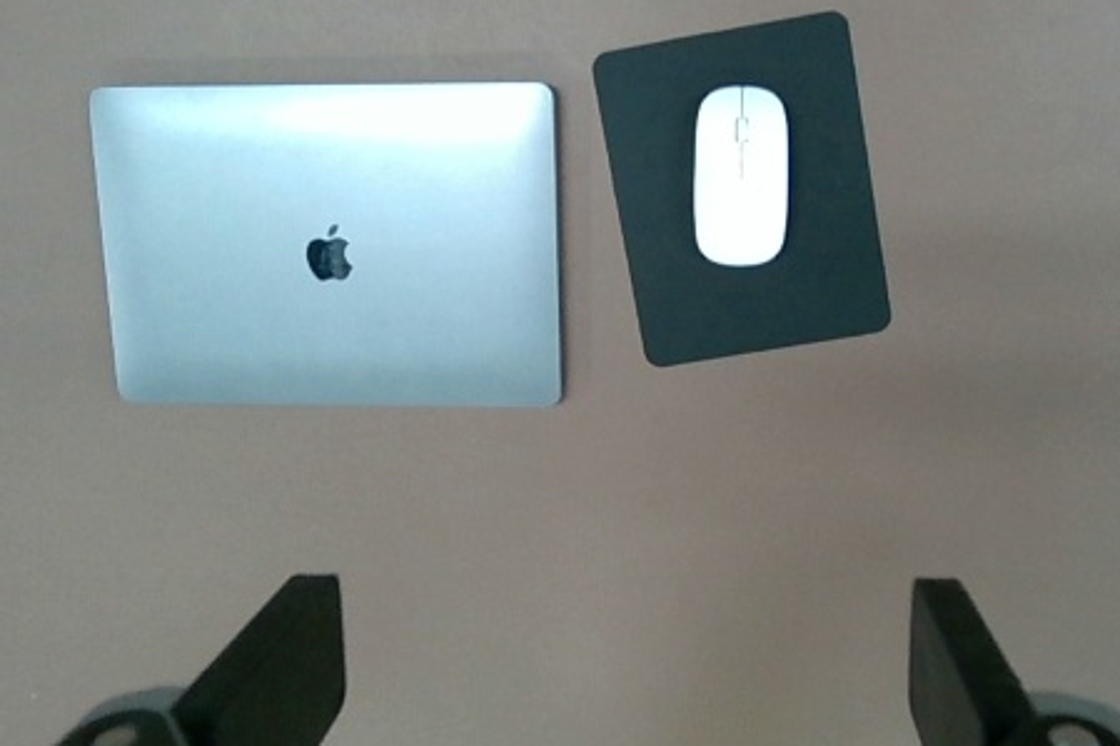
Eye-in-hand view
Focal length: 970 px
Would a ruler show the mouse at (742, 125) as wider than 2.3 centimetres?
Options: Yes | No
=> Yes
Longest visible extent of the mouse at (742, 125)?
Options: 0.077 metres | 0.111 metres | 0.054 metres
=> 0.111 metres
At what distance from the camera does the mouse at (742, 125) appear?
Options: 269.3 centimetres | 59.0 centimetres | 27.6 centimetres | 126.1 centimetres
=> 59.0 centimetres
